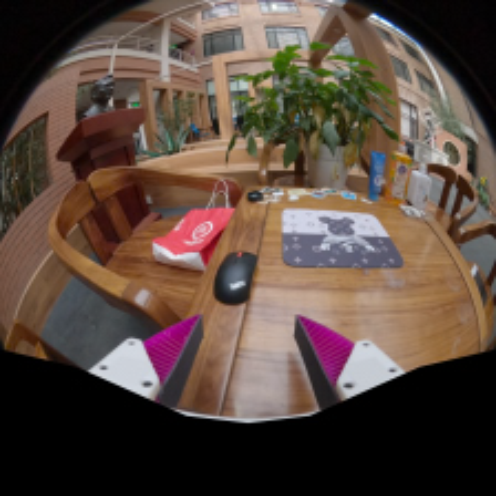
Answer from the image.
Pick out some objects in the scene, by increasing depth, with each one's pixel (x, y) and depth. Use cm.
black computer mouse: [233, 277], 27.4 cm
gray mouse pad: [311, 238], 37.4 cm
orange bottle: [399, 162], 40.9 cm
blue tube: [377, 160], 44.1 cm
black computer mouse: [255, 195], 52.0 cm
wooden chair: [98, 231], 62.5 cm
wooden chair: [116, 266], 63.4 cm
red paper bag: [193, 238], 66.0 cm

